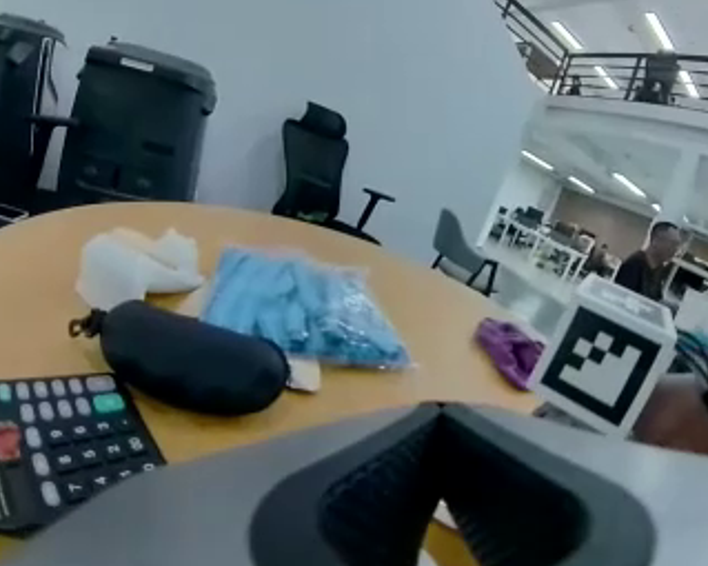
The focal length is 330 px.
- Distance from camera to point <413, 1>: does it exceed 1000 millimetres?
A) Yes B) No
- A
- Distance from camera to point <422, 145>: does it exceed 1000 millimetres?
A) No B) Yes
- B
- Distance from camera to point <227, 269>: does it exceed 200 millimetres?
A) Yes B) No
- A
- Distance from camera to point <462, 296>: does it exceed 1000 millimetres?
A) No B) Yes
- A
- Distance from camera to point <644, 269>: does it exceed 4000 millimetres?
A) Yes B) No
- B
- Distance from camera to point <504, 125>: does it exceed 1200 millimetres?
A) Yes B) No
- A
